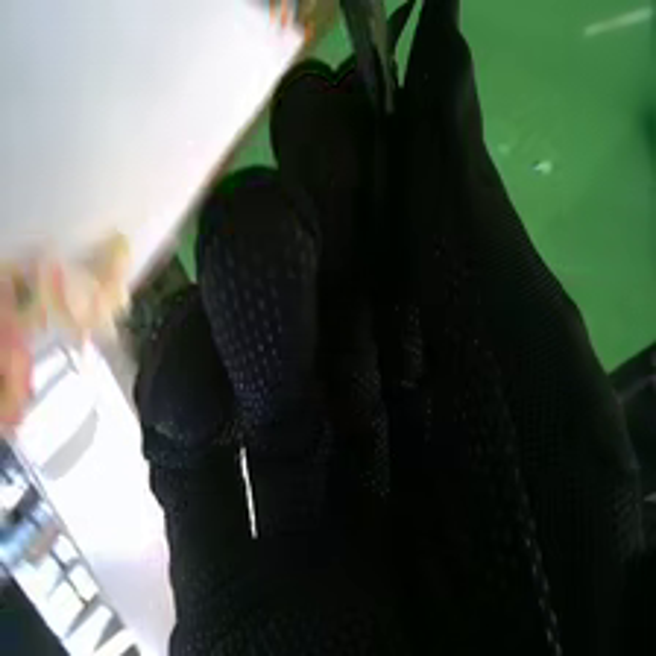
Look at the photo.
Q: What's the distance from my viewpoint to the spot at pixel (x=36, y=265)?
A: 20.6 cm
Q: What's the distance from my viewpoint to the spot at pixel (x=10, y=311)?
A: 20.0 cm
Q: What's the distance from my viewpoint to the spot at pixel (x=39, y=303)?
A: 20.5 cm
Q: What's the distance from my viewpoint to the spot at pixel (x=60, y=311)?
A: 24.4 cm
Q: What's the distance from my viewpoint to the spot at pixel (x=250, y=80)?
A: 30.9 cm
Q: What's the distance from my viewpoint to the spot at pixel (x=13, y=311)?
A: 20.0 cm
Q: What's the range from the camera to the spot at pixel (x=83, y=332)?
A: 25.6 cm
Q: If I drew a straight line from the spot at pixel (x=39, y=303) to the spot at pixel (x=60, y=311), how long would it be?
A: 4.3 cm
